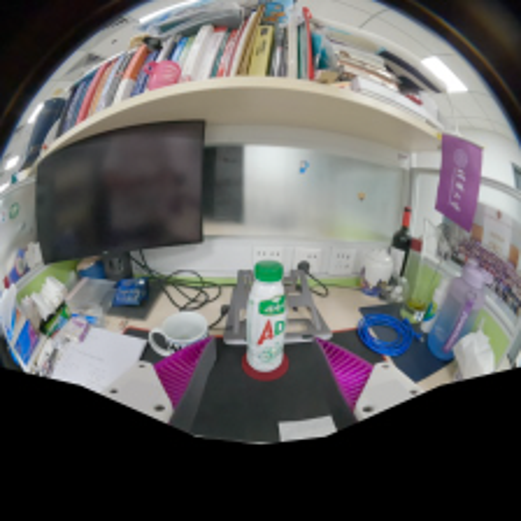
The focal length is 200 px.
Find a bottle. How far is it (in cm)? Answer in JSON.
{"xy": [266, 301], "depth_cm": 28.0}
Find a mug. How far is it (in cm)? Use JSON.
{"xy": [182, 329], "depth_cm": 33.4}
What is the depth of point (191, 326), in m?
0.34
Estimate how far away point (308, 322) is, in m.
0.46
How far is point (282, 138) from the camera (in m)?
0.48
